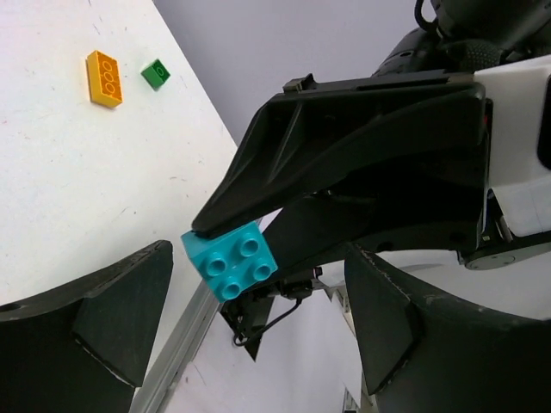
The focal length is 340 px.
* **the orange lego at 104,79 span:** 71 mm
* **the orange lego at 104,79 aperture needed:** 39 mm
* **estimated depth of the cyan lego at 232,261:** 145 mm
* **3D dist the green square lego at 156,73 to the cyan lego at 232,261:** 474 mm
* **depth to the orange lego at 104,79:** 431 mm
* **lens-to-green square lego at 156,73 distance:** 524 mm
* **width of the green square lego at 156,73:** 35 mm
